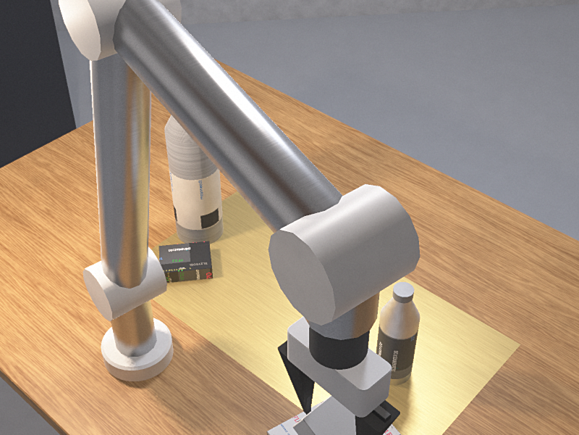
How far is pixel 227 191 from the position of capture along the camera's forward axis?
64.09 inches

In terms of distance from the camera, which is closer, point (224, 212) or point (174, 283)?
point (174, 283)

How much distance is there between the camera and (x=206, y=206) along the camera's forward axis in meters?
1.452

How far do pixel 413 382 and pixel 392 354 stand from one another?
0.082 meters

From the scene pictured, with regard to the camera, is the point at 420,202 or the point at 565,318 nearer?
the point at 565,318

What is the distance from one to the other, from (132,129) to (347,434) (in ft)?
1.326

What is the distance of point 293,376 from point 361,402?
11.2 cm

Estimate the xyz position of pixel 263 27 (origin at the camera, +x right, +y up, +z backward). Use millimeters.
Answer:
(-120, 862, -3728)

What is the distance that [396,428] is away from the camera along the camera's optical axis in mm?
1211

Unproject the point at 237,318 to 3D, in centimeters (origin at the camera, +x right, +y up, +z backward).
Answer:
(-8.8, -16.9, -137.3)

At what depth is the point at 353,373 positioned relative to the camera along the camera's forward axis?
72.8 cm

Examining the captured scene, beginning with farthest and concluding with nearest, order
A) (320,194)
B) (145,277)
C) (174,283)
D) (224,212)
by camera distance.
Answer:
1. (224,212)
2. (174,283)
3. (145,277)
4. (320,194)

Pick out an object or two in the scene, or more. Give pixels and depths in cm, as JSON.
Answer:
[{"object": "bottle", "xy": [193, 188], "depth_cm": 141.6}]

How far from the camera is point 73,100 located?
10.739 ft

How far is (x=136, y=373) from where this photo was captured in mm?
1257

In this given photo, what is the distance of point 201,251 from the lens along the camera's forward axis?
1.457m

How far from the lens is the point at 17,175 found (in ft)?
5.463

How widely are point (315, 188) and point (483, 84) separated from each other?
9.378 ft
